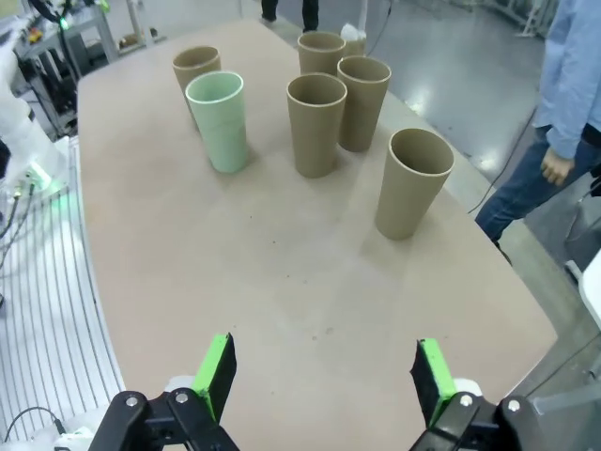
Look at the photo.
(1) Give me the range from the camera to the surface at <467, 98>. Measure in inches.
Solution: 89.3 inches
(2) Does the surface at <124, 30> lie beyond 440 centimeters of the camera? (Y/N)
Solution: N
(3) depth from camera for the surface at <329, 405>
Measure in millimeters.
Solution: 387 millimeters
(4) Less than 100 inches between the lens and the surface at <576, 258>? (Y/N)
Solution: Y
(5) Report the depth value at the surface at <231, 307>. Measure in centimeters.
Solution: 45.6 centimeters
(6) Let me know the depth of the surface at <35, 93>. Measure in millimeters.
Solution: 1714 millimeters
